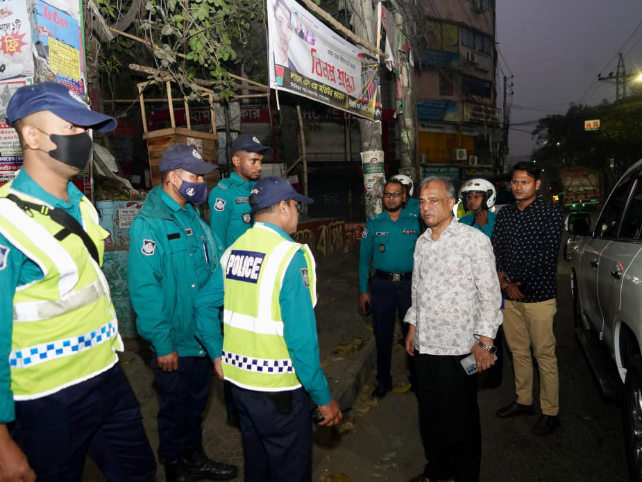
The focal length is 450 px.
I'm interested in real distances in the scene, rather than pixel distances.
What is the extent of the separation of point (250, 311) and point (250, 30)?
728cm

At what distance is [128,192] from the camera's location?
7.81 m

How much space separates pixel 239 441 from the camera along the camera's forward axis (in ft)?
12.5

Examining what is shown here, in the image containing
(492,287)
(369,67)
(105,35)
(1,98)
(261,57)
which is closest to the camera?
(492,287)

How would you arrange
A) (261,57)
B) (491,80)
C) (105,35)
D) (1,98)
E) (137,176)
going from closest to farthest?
(1,98), (105,35), (261,57), (137,176), (491,80)

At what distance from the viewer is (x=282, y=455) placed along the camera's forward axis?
2230mm

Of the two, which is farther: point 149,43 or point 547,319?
point 149,43

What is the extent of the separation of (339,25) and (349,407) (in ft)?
18.0

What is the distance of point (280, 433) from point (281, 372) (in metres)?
0.29

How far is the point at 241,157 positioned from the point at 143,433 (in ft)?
8.75

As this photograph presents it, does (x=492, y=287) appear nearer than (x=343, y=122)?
Yes

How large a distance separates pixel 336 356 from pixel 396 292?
54.7 inches

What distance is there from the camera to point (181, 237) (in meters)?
3.05

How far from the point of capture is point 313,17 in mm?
6675

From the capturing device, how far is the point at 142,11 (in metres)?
6.88

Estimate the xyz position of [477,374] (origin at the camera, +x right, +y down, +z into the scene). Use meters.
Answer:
(1.02, 0.87, 2.97)

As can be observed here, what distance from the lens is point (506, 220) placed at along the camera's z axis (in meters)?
4.10

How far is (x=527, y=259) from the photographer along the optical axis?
388 cm

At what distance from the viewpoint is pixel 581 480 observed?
128 inches

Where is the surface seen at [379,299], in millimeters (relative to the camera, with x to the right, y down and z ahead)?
(590, 595, 4613)

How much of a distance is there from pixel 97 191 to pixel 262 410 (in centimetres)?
673

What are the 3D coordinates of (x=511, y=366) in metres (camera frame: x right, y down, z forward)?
(2.26, 1.49, 5.42)

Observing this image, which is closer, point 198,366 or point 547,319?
point 198,366
